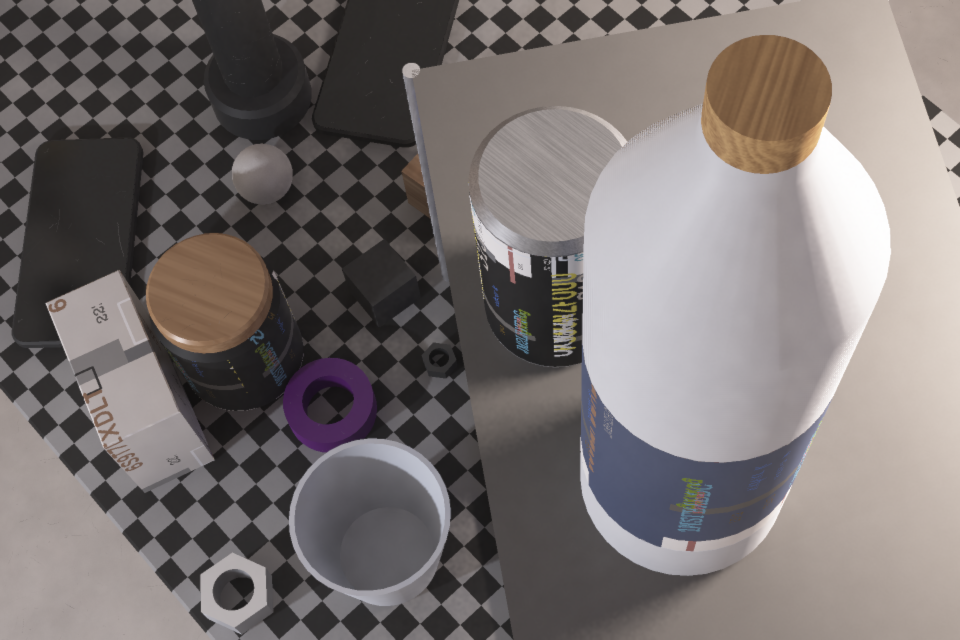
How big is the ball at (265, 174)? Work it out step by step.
Physical size: about 3.9 cm
Opposite edges: (232, 174), (292, 174)
Apparent size = 292 - 232 = 60 px
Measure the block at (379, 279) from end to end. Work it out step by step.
Physical size: about 4.4 cm
Opposite edges: (362, 255), (401, 310)
Apparent size = sqrt((401 - 362)^2 + (310 - 255)^2) = 67 px
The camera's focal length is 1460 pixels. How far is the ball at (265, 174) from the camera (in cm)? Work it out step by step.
Depth = focal length * physical size / apparent size = 1460 * 3.9 / 60 = 94.9 cm
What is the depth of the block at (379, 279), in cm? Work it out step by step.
Depth = focal length * physical size / apparent size = 1460 * 4.4 / 67 = 95.9 cm
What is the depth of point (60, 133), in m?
1.008
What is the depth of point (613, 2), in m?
1.024
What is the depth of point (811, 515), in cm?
62.6
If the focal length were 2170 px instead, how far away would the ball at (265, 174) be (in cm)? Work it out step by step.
Depth = focal length * physical size / apparent size = 2170 * 3.9 / 60 = 141.1 cm
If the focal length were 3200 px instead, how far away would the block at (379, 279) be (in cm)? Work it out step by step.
Depth = focal length * physical size / apparent size = 3200 * 4.4 / 67 = 210.1 cm
